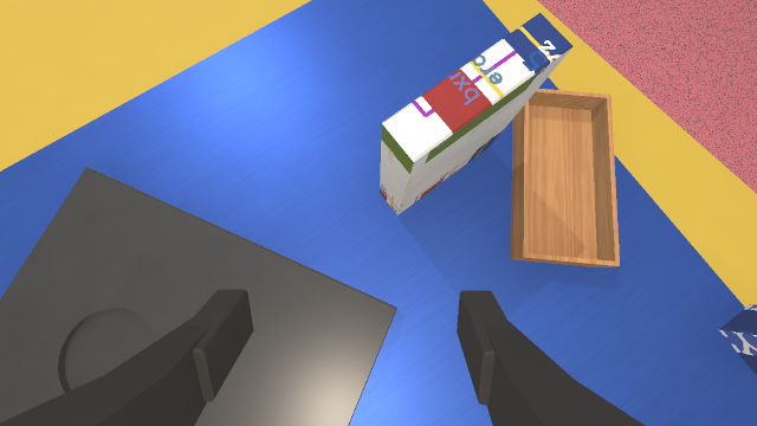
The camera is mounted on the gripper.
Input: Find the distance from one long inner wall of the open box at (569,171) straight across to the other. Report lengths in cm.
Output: 4.5
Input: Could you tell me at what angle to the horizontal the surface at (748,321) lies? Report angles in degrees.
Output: 90
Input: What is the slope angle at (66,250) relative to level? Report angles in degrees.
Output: 0
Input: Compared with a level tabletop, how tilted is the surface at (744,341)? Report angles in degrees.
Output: 90
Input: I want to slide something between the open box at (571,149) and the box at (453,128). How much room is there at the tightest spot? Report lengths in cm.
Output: 1.5
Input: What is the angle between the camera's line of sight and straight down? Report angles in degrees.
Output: 12
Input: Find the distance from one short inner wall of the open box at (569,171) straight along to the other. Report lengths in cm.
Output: 9.4
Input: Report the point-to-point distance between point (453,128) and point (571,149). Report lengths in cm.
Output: 13.1
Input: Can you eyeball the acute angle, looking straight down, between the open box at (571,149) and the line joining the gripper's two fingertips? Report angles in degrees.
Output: 85
